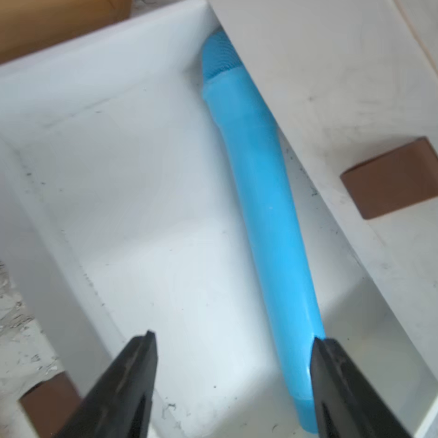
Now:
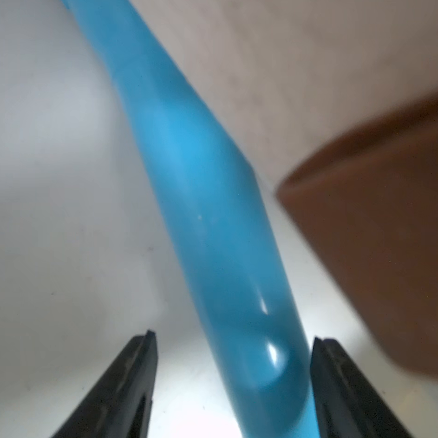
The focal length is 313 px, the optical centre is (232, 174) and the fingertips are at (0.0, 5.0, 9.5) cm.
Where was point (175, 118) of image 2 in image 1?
[258, 160]
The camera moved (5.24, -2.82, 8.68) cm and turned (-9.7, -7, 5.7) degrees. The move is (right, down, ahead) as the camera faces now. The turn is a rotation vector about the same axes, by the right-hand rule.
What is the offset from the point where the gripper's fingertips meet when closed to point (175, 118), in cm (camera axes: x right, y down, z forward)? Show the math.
Match in image 1: (258, 160)
Lens distortion: small
With the camera's turn undone = (258, 160) rotated by (9.7, 7, -5.7) degrees = (294, 101)
Parallax in x = 294 - 175 = 119 px
Pixels from centre = 294 - 232 = 62 px
Depth = (focal length * move right - pixels from centre * move ahead) / parallax = (313 * 5.24 - 62 * 8.68) / 119 = (1640.12 - 538.16) / 119 = 1101.96 / 119 = 9.3 cm
Right of the camera ≈ -1.7 cm
Down from the camera ≈ -1.5 cm
From the fingertips = (right, down, depth) - fingertips = (-1.7, -1.5, 9.3) - (0.0, 5.0, 9.5) = (-1.7, -6.5, -0.2) cm
Would the fingertips close on that exact spot? no
